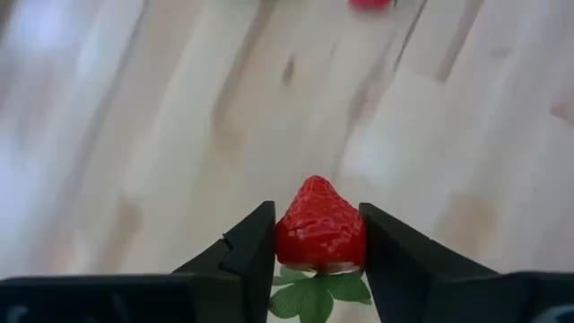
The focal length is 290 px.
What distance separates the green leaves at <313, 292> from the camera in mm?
95
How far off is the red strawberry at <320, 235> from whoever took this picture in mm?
89
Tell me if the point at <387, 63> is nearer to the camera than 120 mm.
No
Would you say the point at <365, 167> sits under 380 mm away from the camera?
Yes
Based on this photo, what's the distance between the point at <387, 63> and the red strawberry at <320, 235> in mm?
209
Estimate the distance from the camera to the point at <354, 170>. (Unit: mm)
251
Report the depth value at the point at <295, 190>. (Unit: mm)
253
